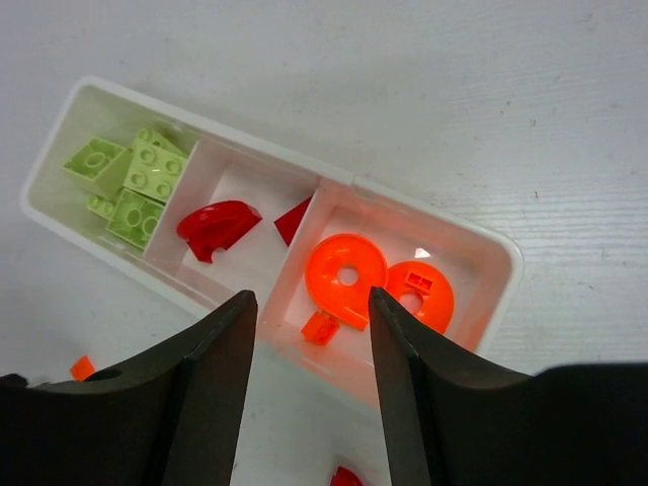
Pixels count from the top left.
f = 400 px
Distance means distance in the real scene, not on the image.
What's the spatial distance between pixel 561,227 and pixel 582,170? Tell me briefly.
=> Roughly 1.4 inches.
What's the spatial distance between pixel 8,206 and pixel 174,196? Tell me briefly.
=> Roughly 7.9 inches.
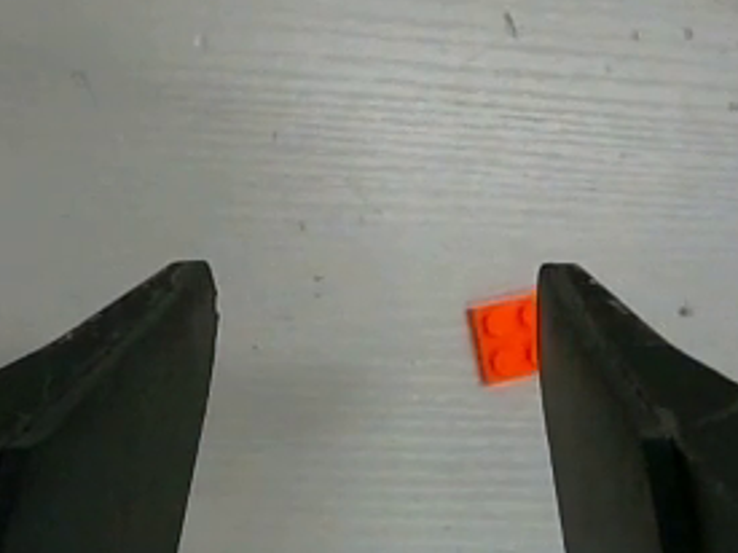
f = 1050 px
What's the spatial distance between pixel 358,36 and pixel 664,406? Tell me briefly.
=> Roughly 5.5 inches.
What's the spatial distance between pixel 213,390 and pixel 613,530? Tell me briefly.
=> Roughly 4.6 inches.
